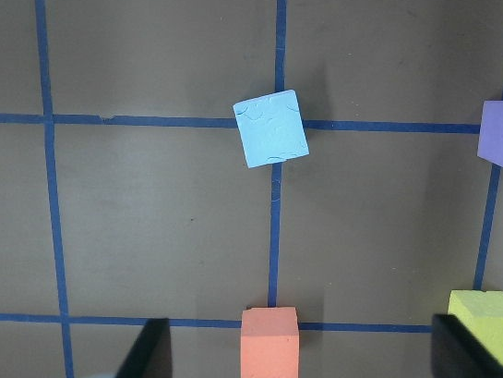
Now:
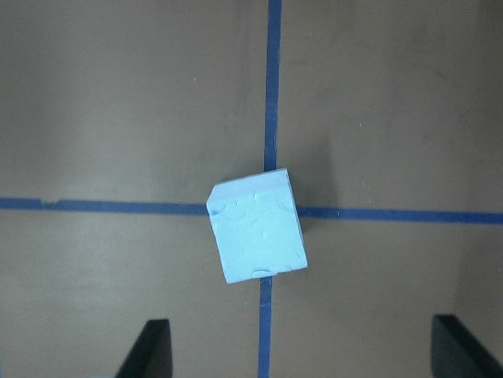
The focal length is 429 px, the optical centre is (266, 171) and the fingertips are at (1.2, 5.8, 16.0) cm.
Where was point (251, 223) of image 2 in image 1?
[267, 121]
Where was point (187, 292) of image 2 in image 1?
[214, 189]
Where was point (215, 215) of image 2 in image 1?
[239, 115]
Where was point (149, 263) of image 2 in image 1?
[184, 166]
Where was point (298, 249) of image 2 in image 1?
[302, 140]
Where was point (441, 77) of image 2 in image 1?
[412, 15]
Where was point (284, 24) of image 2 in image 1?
out of view
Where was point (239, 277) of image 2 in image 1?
[257, 163]
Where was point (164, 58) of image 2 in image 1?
[197, 2]
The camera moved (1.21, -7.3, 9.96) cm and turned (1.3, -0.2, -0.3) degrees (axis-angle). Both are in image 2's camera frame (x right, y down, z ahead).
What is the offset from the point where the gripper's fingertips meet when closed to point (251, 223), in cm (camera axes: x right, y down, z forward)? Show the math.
Match in image 1: (267, 121)
Lens distortion: small
With the camera's turn undone = (267, 121) rotated by (-1.3, 0.2, 0.3) degrees = (269, 131)
Parallax in y = 131 − 223 = -92 px
Pixels from centre = 131 − 171 = -40 px
Depth = (focal length × move down − pixels from centre × move ahead) ÷ parallax = (429 × (-7.3) − (-40) × 9.96) ÷ (-92) = (-3131.7 − (-398.4)) ÷ (-92) = -2733.3 ÷ (-92) = 29.7 cm
Right of the camera = (x − centre x) × depth ÷ focal length = (251 − 266) × 29.7 ÷ 429 = -1.0 cm
Down from the camera = (y − centre y) × depth ÷ focal length = (223 − 171) × 29.7 ÷ 429 = 3.6 cm
Offset = (right, down, depth) − fingertips = (-1.0, 3.6, 29.7) − (1.2, 5.8, 16.0) = (-2.2, -2.2, 13.7) cm
Between the fingers? no
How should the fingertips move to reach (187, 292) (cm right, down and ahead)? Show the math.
Match in image 1: (214, 189)
Lens distortion: small
With the camera's turn undone = (214, 189) rotated by (-1.3, 0.2, 0.3) degrees = (215, 198)
Parallax in y = 198 − 292 = -94 px
Pixels from centre = 198 − 171 = 27 px
Depth = (focal length × move down − pixels from centre × move ahead) ÷ parallax = (429 × (-7.3) − 27 × 9.96) ÷ (-94) = (-3131.7 − 268.92) ÷ (-94) = -3400.62 ÷ (-94) = 36.2 cm
Right of the camera = (x − centre x) × depth ÷ focal length = (187 − 266) × 36.2 ÷ 429 = -6.7 cm
Down from the camera = (y − centre y) × depth ÷ focal length = (292 − 171) × 36.2 ÷ 429 = 10.2 cm
Offset = (right, down, depth) − fingertips = (-6.7, 10.2, 36.2) − (1.2, 5.8, 16.0) = (-7.9, 4.4, 20.2) cm
Between the fingers? no
